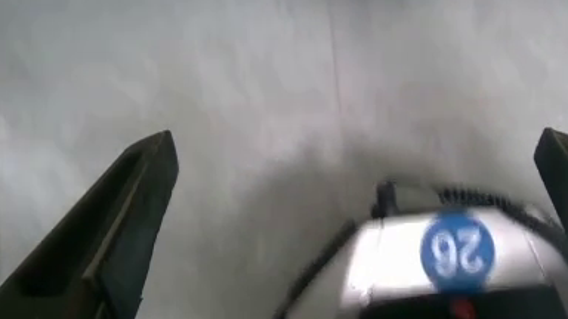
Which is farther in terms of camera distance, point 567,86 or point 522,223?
point 567,86

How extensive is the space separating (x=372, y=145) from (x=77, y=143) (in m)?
0.481

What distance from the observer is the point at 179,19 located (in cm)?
83.3

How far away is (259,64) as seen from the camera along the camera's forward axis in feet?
2.743

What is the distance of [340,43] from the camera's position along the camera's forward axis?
0.851 m

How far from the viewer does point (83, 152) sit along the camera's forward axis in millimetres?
793

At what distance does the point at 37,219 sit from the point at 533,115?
33.78 inches

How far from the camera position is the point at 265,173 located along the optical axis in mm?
811

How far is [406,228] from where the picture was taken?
0.557 m

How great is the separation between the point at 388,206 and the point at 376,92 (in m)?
0.315

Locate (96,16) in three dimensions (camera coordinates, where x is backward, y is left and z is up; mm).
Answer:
(-824, 309, 235)

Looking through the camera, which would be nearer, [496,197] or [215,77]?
[496,197]

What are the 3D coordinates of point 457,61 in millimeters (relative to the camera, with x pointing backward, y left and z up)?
(-861, -315, 179)

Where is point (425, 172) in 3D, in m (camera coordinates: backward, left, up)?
(-0.826, -0.244, -0.022)

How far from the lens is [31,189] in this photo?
0.777m

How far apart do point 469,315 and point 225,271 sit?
39.0cm

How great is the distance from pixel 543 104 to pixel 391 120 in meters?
0.294

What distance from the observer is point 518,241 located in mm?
572

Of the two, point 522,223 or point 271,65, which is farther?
point 271,65

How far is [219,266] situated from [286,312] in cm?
25.0

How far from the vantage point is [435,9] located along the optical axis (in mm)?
870
